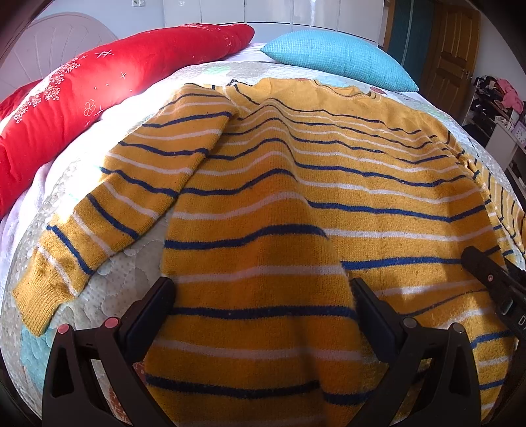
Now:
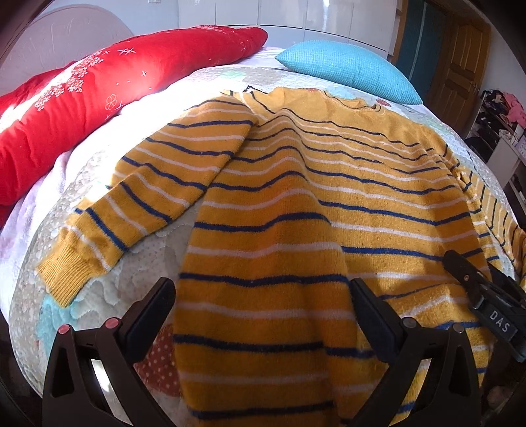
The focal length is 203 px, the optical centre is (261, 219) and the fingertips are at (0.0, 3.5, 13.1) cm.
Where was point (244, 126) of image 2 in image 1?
[221, 118]
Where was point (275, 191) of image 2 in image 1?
[257, 194]
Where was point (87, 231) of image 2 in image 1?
[54, 252]
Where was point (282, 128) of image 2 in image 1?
[266, 118]
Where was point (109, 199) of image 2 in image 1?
[75, 214]
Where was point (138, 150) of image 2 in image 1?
[109, 156]
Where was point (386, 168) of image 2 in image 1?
[389, 158]
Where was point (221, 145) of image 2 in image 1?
[196, 142]
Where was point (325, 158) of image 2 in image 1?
[319, 150]
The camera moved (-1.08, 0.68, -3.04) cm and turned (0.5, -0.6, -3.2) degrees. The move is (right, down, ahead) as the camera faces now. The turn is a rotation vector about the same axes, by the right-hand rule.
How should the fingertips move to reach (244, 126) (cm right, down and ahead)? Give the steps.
Match in image 1: (221, 118)
Lens distortion: too large to triangulate
Estimated depth ≈ 18.9 cm
Right of the camera ≈ -1.7 cm
Down from the camera ≈ -9.5 cm
From the fingertips = (right, down, depth) − fingertips = (-1.7, -9.5, 18.9) − (0.0, 3.5, 13.1) = (-1.7, -13.0, 5.8) cm
Between the fingers? no
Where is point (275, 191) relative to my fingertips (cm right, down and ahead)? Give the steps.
Match in image 1: (257, 194)
Lens distortion: small
Corrected for the turn = (257, 194) rotated by (-0.5, 0.6, 3.2) degrees = (260, 196)
Parallax in x = 260 − 275 = -15 px
Pixels from centre = 260 − 261 = -1 px
Depth = (focal length × move right − pixels from centre × move ahead) / parallax = (203 × (-1.08) − (-1) × (-3.04)) / (-15) = (-219.24 − 3.04) / (-15) = -222.28 / (-15) = 14.8 cm
Right of the camera = (x − centre x) × depth / focal length = (275 − 261) × 14.8 / 203 = 1.0 cm
Down from the camera = (y − centre y) × depth / focal length = (191 − 219) × 14.8 / 203 = -2.0 cm
From the fingertips = (right, down, depth) − fingertips = (1.0, -2.0, 14.8) − (0.0, 3.5, 13.1) = (1.0, -5.5, 1.7) cm
Between the fingers? no
